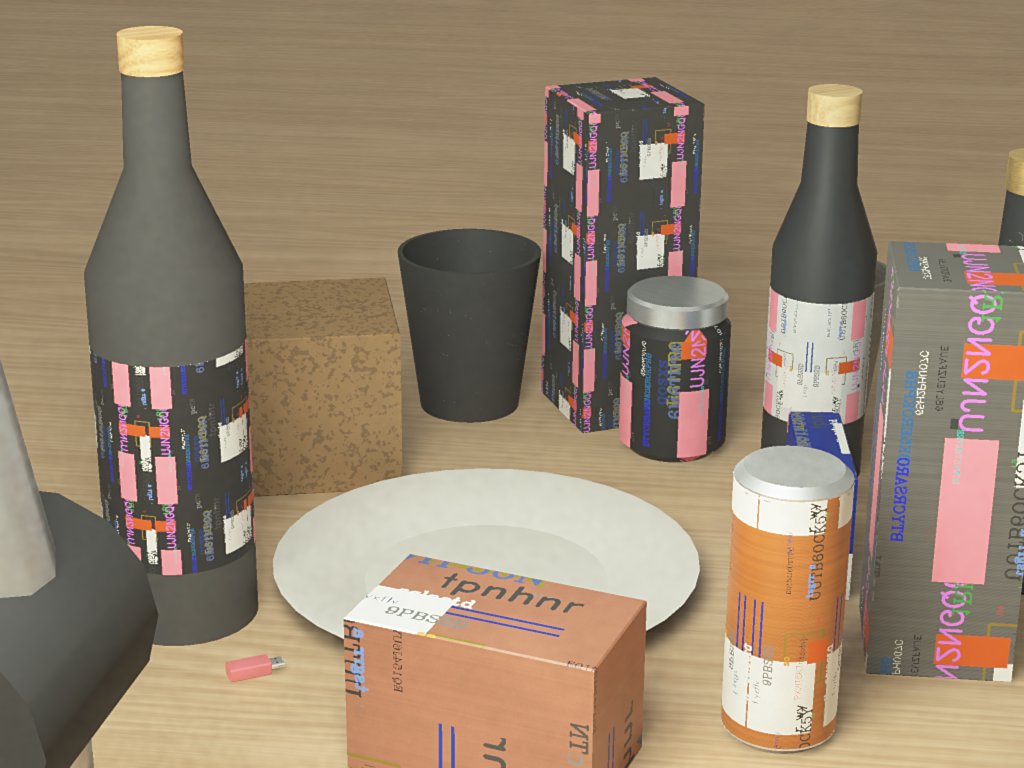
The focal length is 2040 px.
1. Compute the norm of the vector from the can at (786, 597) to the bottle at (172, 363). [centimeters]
30.7
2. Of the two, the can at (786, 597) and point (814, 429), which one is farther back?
point (814, 429)
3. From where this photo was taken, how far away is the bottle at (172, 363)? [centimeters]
96.3
